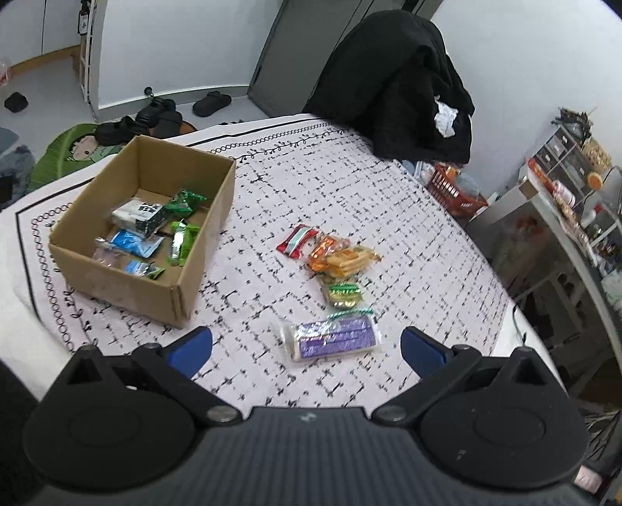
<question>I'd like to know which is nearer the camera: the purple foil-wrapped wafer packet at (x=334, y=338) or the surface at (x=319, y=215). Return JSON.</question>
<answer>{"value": "purple foil-wrapped wafer packet at (x=334, y=338)"}</answer>
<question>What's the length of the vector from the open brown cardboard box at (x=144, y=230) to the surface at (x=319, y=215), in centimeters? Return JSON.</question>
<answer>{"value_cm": 28.2}</answer>
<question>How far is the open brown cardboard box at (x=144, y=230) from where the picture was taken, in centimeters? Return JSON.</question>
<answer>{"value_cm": 30.5}</answer>
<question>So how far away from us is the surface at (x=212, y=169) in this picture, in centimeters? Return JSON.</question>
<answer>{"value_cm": 35.2}</answer>
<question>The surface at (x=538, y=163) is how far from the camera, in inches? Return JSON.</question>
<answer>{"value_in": 25.2}</answer>
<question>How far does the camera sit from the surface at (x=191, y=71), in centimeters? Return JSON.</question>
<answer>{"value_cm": 115.3}</answer>
